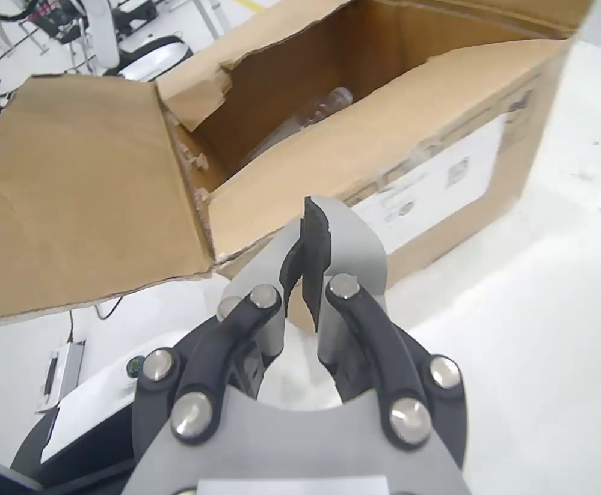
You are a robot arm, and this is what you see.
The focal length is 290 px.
How much farther the spot at pixel (x=106, y=49) is than the spot at pixel (x=530, y=230) from the camera: 57.4 inches.
Along the camera's viewing axis, the spot at pixel (x=588, y=427) is 7.0 inches out.
In camera coordinates, the spot at pixel (x=158, y=444) has a depth of 2.3 inches.
